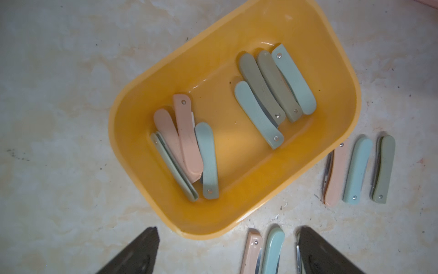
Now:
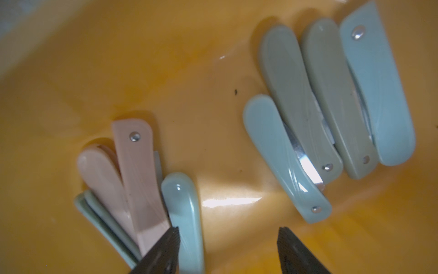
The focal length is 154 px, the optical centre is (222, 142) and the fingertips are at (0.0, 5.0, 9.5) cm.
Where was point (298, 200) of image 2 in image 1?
[266, 135]
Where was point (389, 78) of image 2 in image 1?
[296, 73]
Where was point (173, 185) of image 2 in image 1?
[201, 126]
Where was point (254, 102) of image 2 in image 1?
[239, 83]
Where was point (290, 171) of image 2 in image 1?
[259, 117]
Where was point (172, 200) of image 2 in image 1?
[200, 135]
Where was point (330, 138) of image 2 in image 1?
[276, 102]
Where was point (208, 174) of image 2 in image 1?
[219, 125]
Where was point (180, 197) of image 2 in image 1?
[204, 133]
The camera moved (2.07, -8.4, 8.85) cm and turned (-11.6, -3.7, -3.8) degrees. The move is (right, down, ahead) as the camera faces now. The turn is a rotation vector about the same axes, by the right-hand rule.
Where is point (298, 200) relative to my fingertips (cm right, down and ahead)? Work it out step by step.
Match in image 1: (266, 135)
Lens distortion: small
Without the rotation = (266, 135) rotated by (11.6, 3.7, 3.8) degrees = (280, 106)
Disparity in y = 106 - 200 = -94 px
Pixels from centre = 106 - 142 = -36 px
Depth = (focal length * move down - pixels from centre * move ahead) / disparity = (154 * (-8.4) - (-36) * 8.85) / (-94) = (-1293.6 - (-318.6)) / (-94) = -975 / (-94) = 10.4 cm
Right of the camera ~ 5.1 cm
Down from the camera ~ 3.7 cm
From the fingertips = (right, down, depth) - fingertips = (5.1, 3.7, 10.4) - (0.0, 5.0, 9.5) = (5.1, -1.3, 0.9) cm
Between the fingers? no
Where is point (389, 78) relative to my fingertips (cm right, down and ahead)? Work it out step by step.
Match in image 1: (296, 73)
Lens distortion: small
Without the rotation = (296, 73) rotated by (11.6, 3.7, 3.8) degrees = (325, 34)
Disparity in x = 325 - 389 = -64 px
Pixels from centre = 325 - 222 = 103 px
Depth = (focal length * move right - pixels from centre * move ahead) / disparity = (154 * 2.07 - 103 * 8.85) / (-64) = (318.78 - 911.55) / (-64) = -592.77 / (-64) = 9.3 cm
Right of the camera ~ 10.1 cm
Down from the camera ~ -3.6 cm
From the fingertips = (right, down, depth) - fingertips = (10.1, -3.6, 9.3) - (0.0, 5.0, 9.5) = (10.1, -8.6, -0.2) cm
Between the fingers? no
